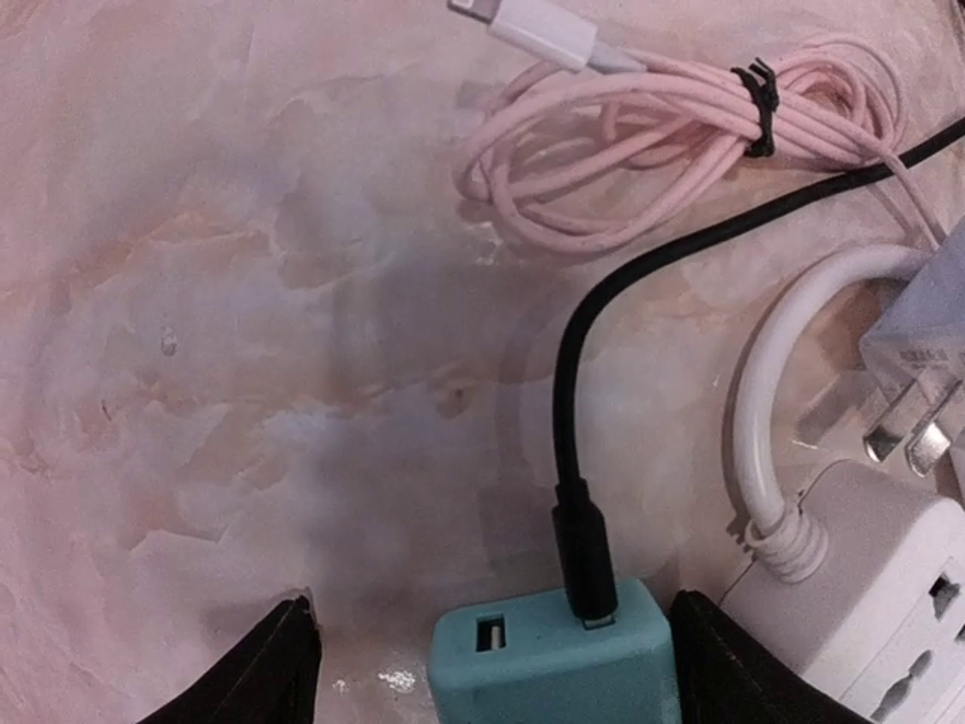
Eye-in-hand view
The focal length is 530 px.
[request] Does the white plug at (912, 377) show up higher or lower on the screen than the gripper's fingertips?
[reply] Higher
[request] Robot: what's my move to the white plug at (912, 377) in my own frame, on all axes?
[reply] Right 77 millimetres, then up 52 millimetres, then forward 4 millimetres
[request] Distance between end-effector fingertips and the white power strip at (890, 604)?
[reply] About 74 millimetres
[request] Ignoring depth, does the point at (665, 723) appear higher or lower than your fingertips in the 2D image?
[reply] Lower
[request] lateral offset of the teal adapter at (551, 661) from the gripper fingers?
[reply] Right 9 millimetres
